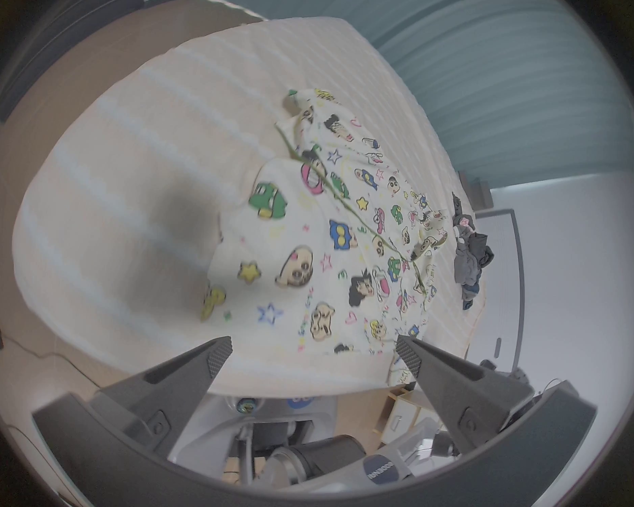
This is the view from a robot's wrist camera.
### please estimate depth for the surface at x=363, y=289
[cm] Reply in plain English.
Seen from the camera, the surface at x=363, y=289 lies at a depth of 27.4 centimeters.

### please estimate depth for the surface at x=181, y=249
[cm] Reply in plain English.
Seen from the camera, the surface at x=181, y=249 lies at a depth of 13.8 centimeters.

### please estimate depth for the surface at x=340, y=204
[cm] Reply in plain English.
Seen from the camera, the surface at x=340, y=204 lies at a depth of 25.8 centimeters.

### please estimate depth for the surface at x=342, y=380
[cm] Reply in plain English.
Seen from the camera, the surface at x=342, y=380 lies at a depth of 25.2 centimeters.

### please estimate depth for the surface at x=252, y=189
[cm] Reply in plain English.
Seen from the camera, the surface at x=252, y=189 lies at a depth of 18.6 centimeters.

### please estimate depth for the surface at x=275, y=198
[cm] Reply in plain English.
Seen from the camera, the surface at x=275, y=198 lies at a depth of 18.3 centimeters.

